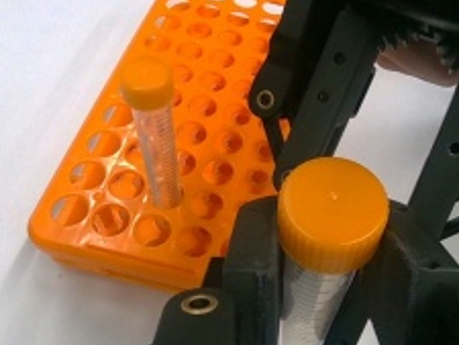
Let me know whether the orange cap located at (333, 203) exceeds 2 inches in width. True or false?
false
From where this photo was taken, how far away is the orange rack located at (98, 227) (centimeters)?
23.0 centimeters.
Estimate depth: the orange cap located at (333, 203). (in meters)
Roughly 0.086 meters.
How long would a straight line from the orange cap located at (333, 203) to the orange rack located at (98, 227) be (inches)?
About 7.1 inches, straight-line.
